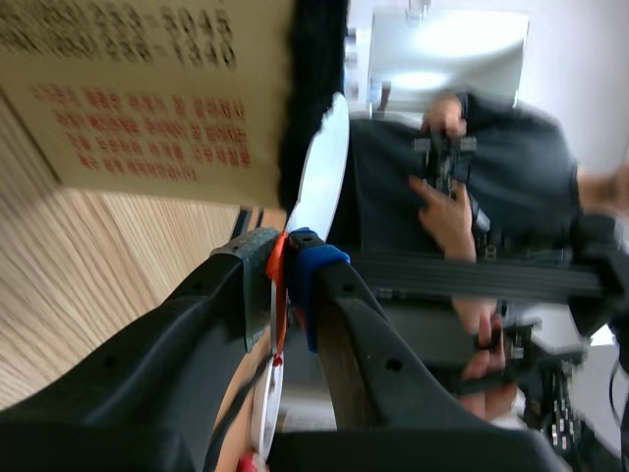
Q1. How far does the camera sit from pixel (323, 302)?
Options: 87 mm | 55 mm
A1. 87 mm

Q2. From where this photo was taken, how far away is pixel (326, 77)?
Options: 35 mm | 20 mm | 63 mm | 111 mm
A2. 111 mm

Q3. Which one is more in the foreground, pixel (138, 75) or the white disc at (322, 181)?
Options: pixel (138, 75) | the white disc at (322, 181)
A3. pixel (138, 75)

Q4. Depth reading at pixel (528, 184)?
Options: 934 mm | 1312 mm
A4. 934 mm

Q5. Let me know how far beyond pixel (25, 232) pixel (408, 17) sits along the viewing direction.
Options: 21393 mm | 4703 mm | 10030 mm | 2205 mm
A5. 2205 mm

